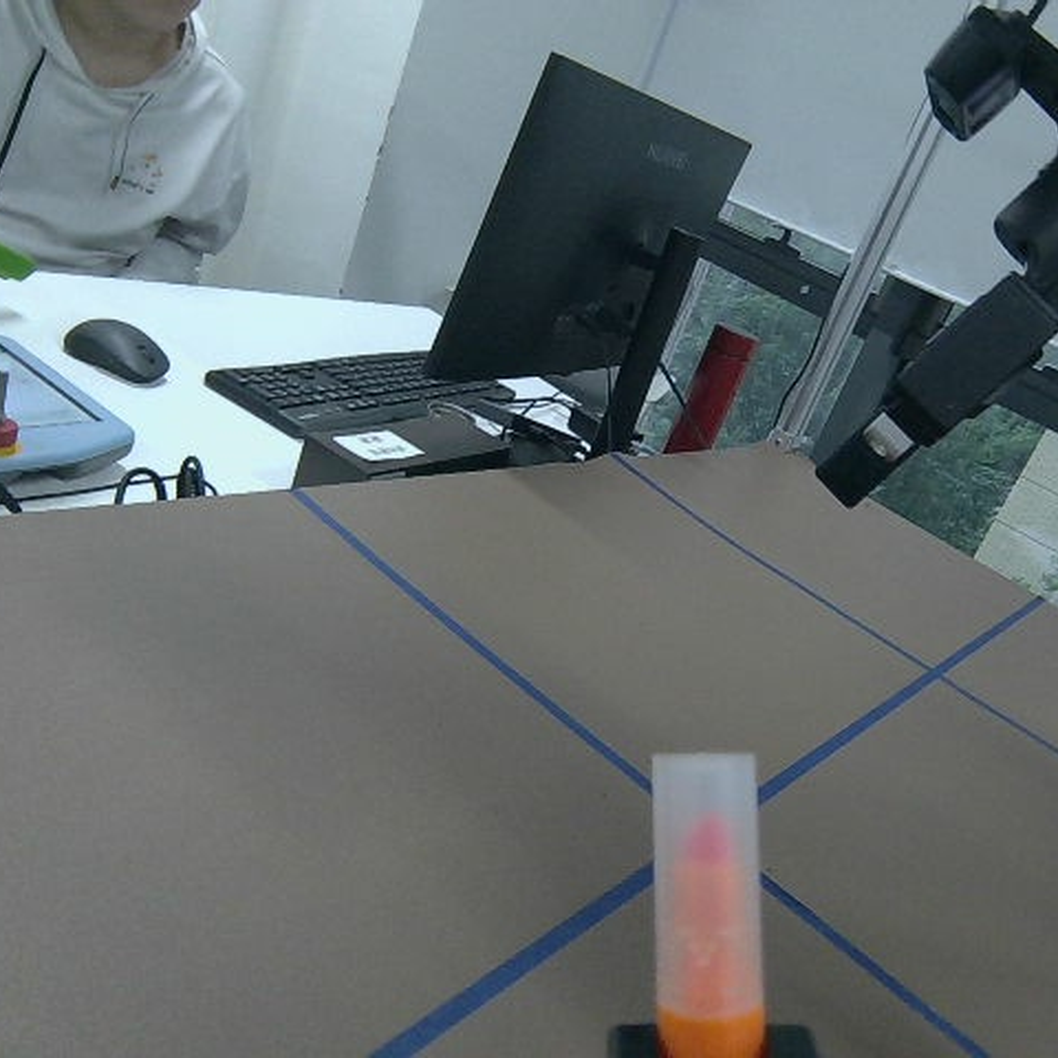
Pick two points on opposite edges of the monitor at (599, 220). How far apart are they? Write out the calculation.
Actual size ≈ 31.1 cm
Edge pixels: (536, 375), (650, 98)
Size in pixels = √((650 − 536)² + (375 − 98)²) = 300 px
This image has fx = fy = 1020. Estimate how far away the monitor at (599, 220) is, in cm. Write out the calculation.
Depth = focal length × actual size ÷ size in pixels = 1020 × 31.1 ÷ 300 = 105.7 cm
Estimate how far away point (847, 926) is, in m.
0.553
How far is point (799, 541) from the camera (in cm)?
108.3
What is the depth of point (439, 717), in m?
0.581
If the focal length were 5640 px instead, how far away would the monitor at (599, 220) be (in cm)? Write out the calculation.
Depth = focal length × actual size ÷ size in pixels = 5640 × 31.1 ÷ 300 = 584.7 cm
